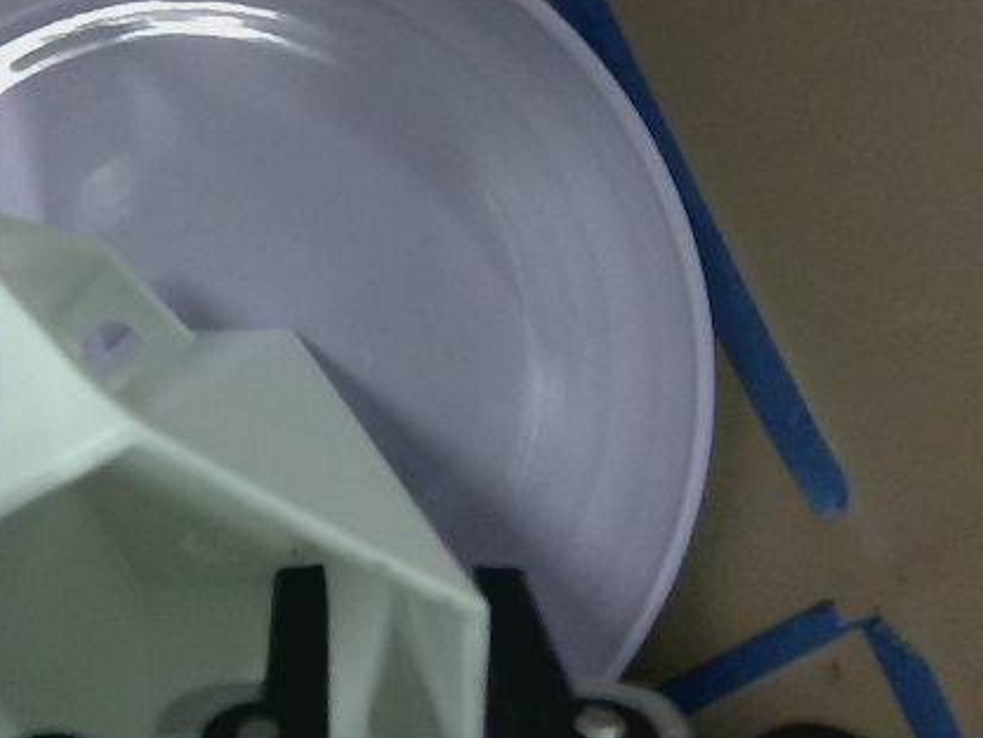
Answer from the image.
Question: Which way is the plate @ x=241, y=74 from the hand, and how far along each of the hand's axes, in mm? Return JSON. Use signs: + is right and up and forward.
Answer: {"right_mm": -30, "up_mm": 83, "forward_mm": 64}

